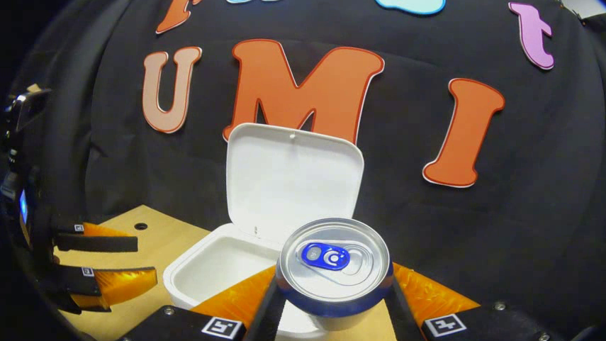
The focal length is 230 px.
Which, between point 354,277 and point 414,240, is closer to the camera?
point 354,277

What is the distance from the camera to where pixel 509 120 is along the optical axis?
351mm

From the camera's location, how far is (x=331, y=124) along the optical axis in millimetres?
454

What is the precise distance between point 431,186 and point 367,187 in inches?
6.08

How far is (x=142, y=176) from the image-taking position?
0.709m

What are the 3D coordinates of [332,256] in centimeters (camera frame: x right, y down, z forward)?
(1.4, 5.2, 11.2)

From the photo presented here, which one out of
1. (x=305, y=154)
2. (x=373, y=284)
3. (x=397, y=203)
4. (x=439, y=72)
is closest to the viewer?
(x=373, y=284)

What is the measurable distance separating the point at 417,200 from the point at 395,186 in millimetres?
75

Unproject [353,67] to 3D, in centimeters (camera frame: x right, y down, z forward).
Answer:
(9.4, -23.2, 39.9)

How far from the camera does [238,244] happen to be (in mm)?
354

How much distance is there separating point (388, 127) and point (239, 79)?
0.353 metres

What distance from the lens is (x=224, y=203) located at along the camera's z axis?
0.633 meters

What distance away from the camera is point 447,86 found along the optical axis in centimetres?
37.0

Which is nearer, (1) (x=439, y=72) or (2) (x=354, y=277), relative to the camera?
(2) (x=354, y=277)

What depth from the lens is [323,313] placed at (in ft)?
0.308

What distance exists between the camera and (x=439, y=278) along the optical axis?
1.877 ft

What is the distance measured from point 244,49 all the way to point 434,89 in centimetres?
42.9

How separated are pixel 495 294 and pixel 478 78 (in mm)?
892

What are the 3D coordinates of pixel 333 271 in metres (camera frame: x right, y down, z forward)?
(0.015, 0.060, 0.107)

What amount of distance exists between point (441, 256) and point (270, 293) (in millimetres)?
645

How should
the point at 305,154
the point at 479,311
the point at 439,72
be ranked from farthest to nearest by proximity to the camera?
1. the point at 439,72
2. the point at 305,154
3. the point at 479,311

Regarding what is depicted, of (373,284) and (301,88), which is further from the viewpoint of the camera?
(301,88)

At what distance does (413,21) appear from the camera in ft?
1.097
